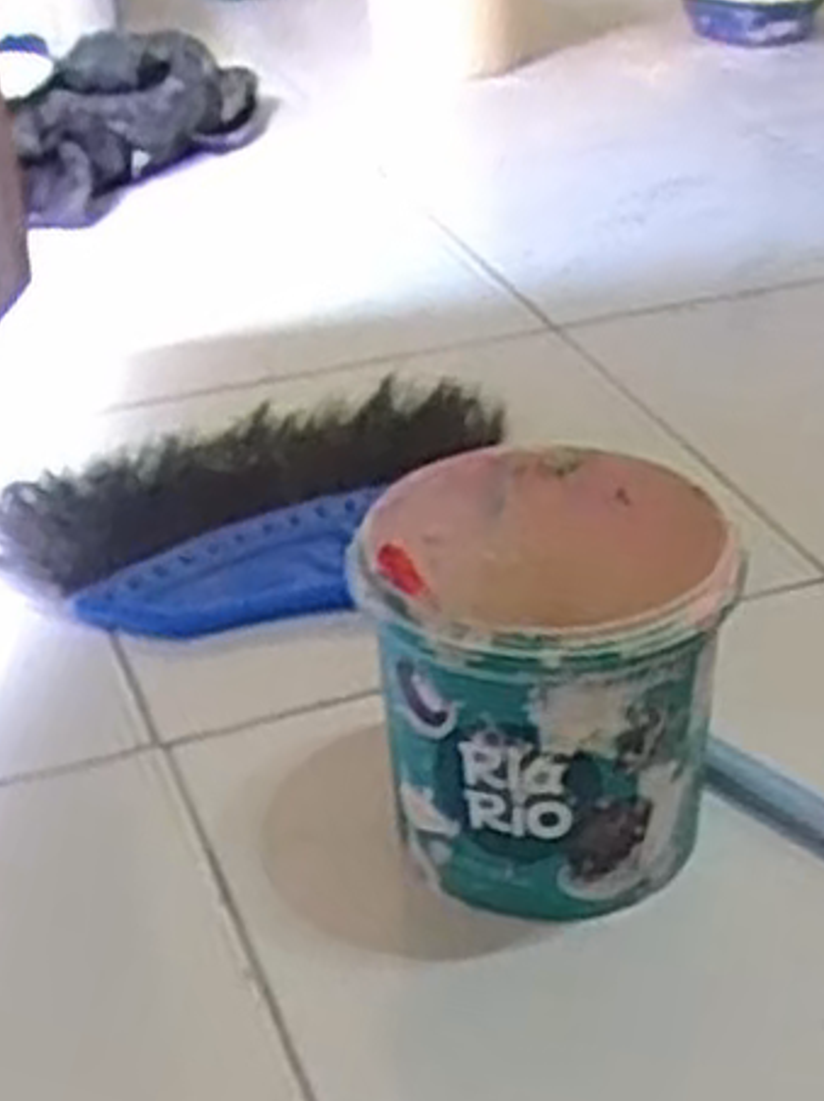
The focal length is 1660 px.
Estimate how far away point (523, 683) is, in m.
0.667
